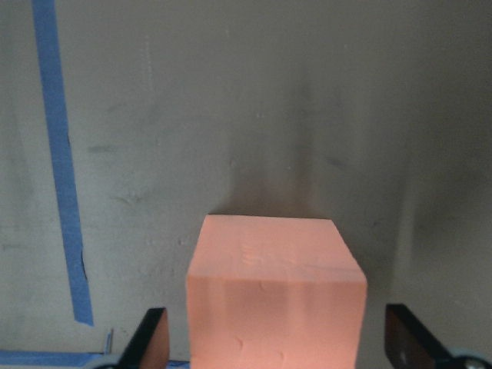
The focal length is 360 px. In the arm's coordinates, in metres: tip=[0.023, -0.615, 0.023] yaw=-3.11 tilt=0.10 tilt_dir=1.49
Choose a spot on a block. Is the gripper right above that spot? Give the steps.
Block: at (277, 284)
Going straight down, the gripper lands at: (274, 314)
Error right in the image ≈ -0.001 m
Error up in the image ≈ 0.033 m
Image right, in the arm's axes = (cos(yaw), sin(yaw)) = (cos(-3.11), sin(-3.11)) = (-1.000, -0.032)
Image up, in the arm's axes = (-sin(yaw), cos(yaw)) = (0.032, -1.000)
Move = error right · image right + error up · image up = -0.001 · (-1.000, -0.032) + 0.033 · (0.032, -1.000) = (0.002, -0.033) m
New position = tip + move = (0.023, -0.615) + (0.002, -0.033) = (0.025, -0.648) m
Length of the move = √(0.002² + (-0.033)²) = 0.033 m
Lined up (within 0.02 m)? 0.033 ≥ 0.02, so no
